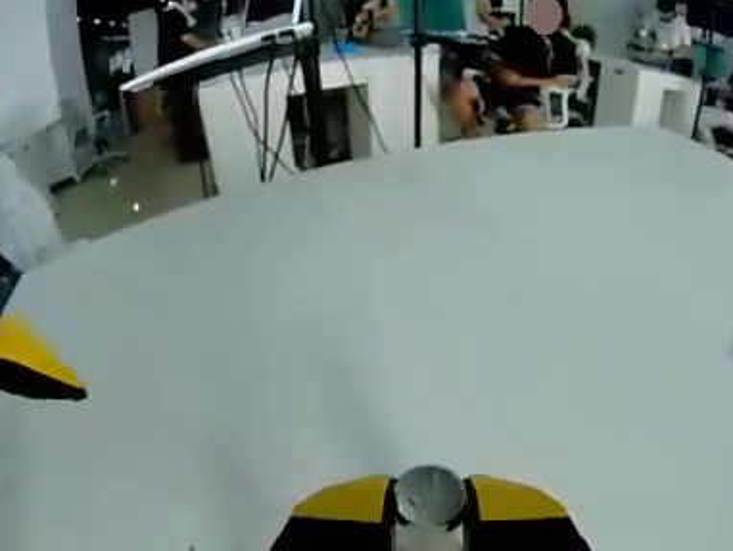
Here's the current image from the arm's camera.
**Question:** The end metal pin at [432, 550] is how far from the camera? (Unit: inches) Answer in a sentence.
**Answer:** In camera coordinates, the end metal pin at [432, 550] has a depth of 4.0 in.

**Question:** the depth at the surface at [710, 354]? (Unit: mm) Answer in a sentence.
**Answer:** The surface at [710, 354] sits 195 mm from the camera.

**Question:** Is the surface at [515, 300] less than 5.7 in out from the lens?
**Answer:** no

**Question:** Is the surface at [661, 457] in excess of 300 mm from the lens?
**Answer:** no

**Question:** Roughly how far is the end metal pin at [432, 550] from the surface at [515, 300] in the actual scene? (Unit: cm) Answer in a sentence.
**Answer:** As the crow flies, the end metal pin at [432, 550] to the surface at [515, 300] is 19.0 cm.

